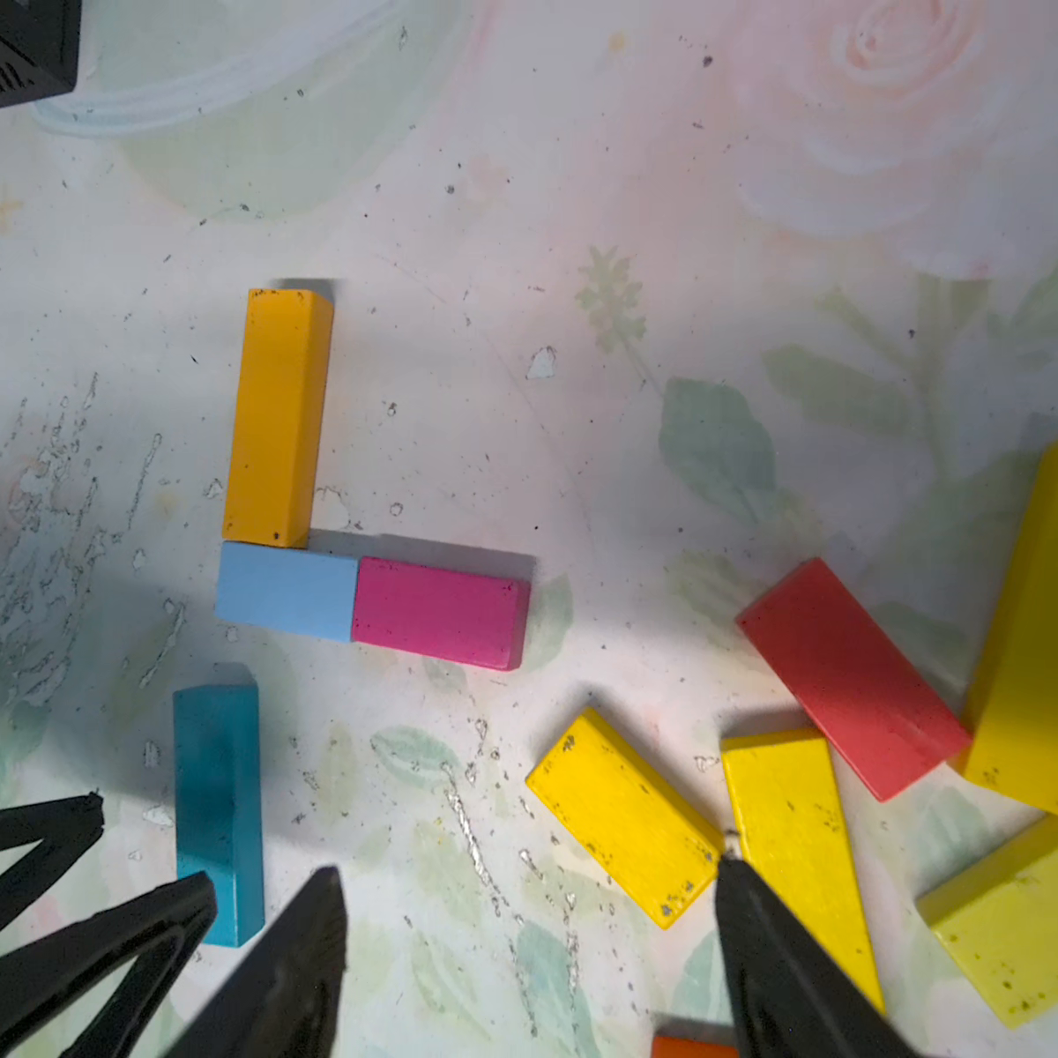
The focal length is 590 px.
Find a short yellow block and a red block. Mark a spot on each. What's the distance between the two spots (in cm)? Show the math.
Short yellow block: pixel (628, 817), depth ≈ 18.6 cm
Red block: pixel (881, 714), depth ≈ 16.6 cm
Difference in the image plane ≈ 7.5 cm
Depth difference = 18.6 - 16.6 = 2.0 cm
Distance = √(difference in the image plane² + depth difference²) = √(7.5² + 2.0²) = 7.8 cm
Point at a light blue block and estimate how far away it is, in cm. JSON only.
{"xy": [287, 589], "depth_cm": 22.2}
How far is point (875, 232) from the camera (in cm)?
18.3
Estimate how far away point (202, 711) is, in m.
0.230
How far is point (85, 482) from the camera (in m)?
0.276
